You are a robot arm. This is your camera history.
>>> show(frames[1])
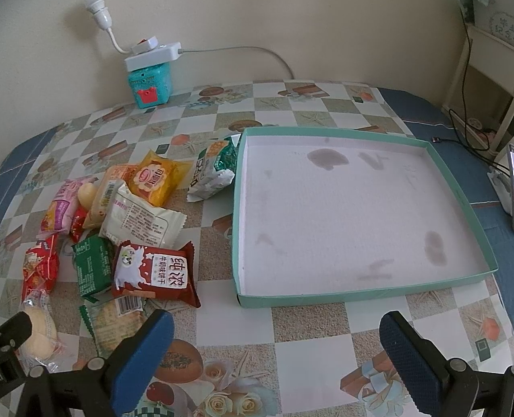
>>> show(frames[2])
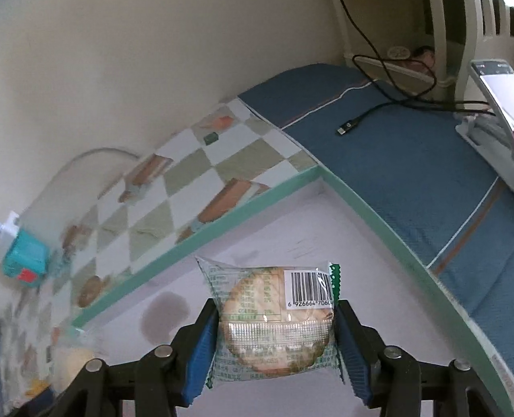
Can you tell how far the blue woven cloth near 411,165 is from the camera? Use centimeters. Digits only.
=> 19.5
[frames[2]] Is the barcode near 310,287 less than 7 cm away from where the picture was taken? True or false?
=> false
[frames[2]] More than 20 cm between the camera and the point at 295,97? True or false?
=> true
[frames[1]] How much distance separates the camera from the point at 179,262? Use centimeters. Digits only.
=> 20.9
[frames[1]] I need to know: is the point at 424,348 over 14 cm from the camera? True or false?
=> false
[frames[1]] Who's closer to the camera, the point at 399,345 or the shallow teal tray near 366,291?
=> point at 399,345
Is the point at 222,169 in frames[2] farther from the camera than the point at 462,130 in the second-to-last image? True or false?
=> false
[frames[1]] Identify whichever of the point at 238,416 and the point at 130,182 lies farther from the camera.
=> point at 130,182
